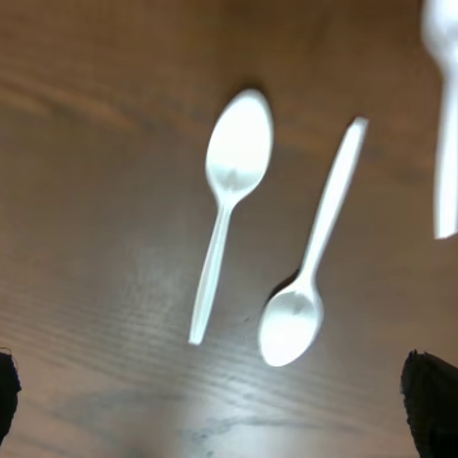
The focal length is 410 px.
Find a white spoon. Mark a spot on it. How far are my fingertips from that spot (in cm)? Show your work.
Where the fingertips would meet: at (201, 375), depth ≈ 9.5 cm
White spoon: at (241, 144), depth ≈ 25.2 cm
Forward = object depth - fingertip depth = 25.2 - 9.5 = 15.7 cm
Right of the fingertips ≈ 2.3 cm
Down from the fingertips ≈ -8.6 cm
Total distance = sqrt(forward^2 + right^2 + down^2) = sqrt(15.7^2 + 2.3^2 + (-8.6)^2) = 18.0 cm
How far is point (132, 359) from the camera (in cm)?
29.9
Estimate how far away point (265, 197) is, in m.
0.27
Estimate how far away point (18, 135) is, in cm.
27.4
